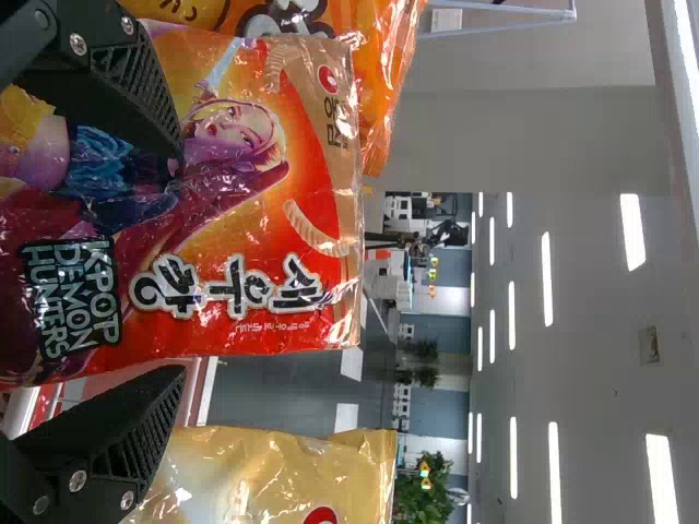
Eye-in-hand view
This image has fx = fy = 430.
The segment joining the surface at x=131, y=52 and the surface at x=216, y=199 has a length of 81 mm.
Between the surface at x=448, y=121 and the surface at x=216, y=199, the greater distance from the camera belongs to the surface at x=448, y=121.
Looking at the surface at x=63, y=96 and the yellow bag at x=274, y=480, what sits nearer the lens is the surface at x=63, y=96.
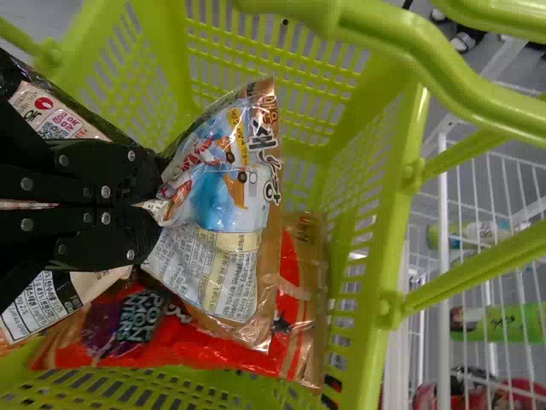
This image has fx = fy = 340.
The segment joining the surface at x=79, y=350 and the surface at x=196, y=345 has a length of 85 mm.
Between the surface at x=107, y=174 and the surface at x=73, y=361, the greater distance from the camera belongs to the surface at x=73, y=361.
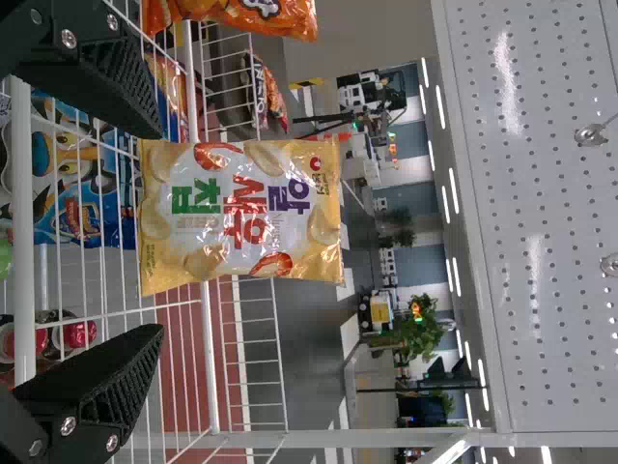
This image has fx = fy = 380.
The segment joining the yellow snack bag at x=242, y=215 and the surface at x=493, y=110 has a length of 308 mm.
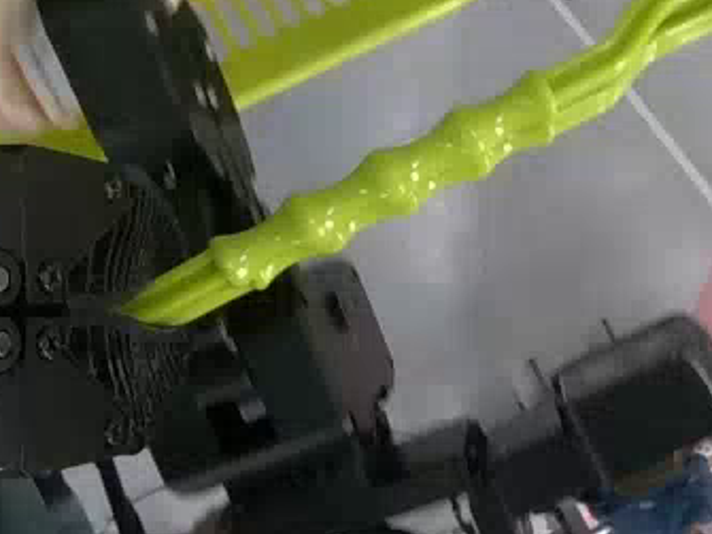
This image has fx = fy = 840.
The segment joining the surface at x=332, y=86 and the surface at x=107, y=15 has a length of 1536 mm.
